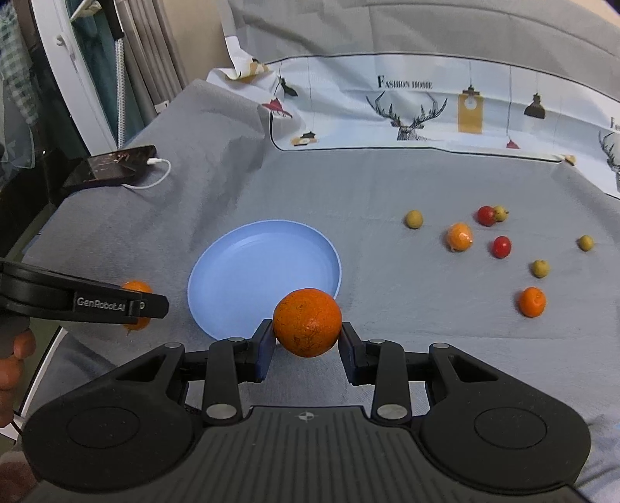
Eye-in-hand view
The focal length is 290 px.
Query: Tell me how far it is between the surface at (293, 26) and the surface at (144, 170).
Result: 50 cm
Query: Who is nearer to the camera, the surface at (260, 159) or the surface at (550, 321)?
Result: The surface at (550, 321)
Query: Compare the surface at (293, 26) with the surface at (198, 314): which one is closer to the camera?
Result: The surface at (198, 314)
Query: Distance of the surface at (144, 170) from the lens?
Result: 34 cm
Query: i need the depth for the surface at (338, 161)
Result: 55 cm
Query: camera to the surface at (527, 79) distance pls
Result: 41 cm
